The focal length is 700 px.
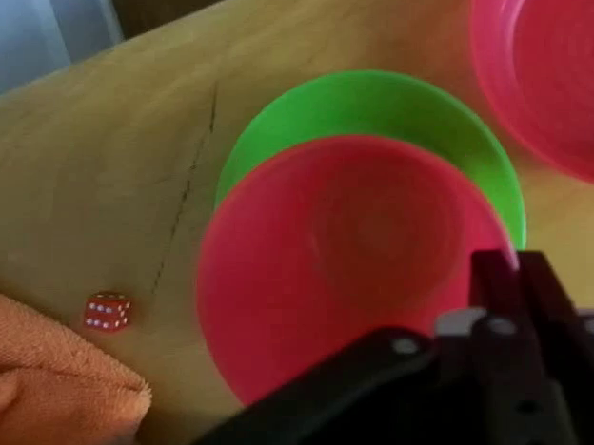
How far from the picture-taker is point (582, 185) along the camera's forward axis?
0.284 meters

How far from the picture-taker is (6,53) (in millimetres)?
918

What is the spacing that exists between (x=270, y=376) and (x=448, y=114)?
0.118 meters

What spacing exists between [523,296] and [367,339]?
0.043 metres

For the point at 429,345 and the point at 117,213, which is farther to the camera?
the point at 117,213

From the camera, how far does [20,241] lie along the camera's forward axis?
35.4cm

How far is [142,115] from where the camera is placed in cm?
33.4

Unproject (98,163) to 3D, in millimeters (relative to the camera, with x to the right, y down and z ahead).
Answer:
(-92, -28, 341)

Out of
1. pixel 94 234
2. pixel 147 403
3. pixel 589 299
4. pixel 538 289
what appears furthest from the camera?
pixel 94 234

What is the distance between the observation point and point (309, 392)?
10.7cm

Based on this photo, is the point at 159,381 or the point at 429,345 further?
the point at 159,381

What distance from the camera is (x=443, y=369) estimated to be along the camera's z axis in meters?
0.121

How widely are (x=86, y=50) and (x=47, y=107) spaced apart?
787 millimetres

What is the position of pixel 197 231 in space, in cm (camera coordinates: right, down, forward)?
(-4.5, 0.4, 33.0)

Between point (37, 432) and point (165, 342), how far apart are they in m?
0.065

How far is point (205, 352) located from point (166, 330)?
0.070 ft

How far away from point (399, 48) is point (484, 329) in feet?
0.663

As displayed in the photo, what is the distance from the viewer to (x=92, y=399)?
0.318 meters

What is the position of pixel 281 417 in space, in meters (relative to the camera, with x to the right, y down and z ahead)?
(-0.002, 0.028, 0.101)

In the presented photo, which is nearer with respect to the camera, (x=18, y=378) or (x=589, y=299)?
(x=589, y=299)

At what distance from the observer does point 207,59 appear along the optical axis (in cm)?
32.4

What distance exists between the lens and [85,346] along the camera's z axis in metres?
0.339

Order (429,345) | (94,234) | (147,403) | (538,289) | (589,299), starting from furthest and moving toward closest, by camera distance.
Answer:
(94,234) → (147,403) → (589,299) → (538,289) → (429,345)
